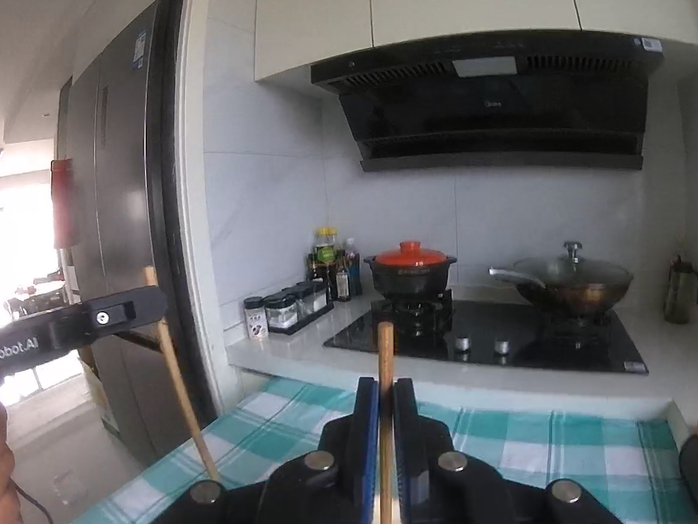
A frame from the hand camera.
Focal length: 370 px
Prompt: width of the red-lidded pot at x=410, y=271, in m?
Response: 0.202 m

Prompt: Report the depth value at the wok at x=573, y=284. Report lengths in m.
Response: 0.706 m

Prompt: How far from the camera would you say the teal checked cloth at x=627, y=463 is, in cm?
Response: 44.9 cm

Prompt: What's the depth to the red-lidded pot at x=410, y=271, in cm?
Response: 91.4 cm

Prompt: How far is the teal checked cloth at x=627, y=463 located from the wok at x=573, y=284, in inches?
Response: 15.3 in

